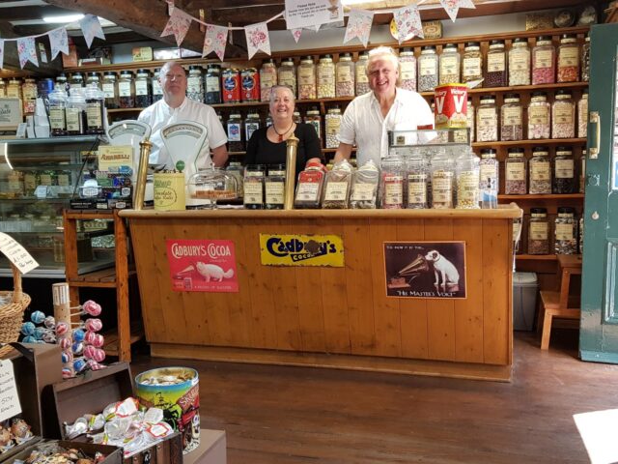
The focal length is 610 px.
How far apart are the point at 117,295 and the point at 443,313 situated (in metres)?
1.92

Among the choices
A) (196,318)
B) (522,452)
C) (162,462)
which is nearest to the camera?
(162,462)

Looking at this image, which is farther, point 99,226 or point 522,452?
point 99,226

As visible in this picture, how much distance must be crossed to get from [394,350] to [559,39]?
9.85 feet

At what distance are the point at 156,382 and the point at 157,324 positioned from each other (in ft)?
7.27

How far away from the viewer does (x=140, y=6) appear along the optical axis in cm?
436

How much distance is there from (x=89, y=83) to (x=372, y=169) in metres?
3.55

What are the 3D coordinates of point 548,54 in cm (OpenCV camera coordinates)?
(185, -137, 472)

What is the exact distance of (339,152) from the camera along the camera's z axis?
409 centimetres

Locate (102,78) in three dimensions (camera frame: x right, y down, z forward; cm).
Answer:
(-203, -150, 599)

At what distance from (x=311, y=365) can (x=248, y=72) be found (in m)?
2.88

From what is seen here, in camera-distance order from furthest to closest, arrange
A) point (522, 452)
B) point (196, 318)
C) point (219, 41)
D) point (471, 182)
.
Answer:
point (219, 41) > point (196, 318) > point (471, 182) > point (522, 452)

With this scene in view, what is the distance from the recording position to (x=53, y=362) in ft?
5.13

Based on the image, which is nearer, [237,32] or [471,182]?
[471,182]

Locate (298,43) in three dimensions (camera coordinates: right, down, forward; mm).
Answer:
(-93, -1723, 5601)

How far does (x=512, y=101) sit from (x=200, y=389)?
331 cm

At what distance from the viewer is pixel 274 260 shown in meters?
3.47

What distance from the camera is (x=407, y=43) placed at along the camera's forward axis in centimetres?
511

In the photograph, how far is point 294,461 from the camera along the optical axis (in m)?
2.44

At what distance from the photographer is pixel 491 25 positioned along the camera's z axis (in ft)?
16.7

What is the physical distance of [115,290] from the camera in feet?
13.2

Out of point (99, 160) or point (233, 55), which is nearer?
point (99, 160)

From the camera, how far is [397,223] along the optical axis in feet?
10.5
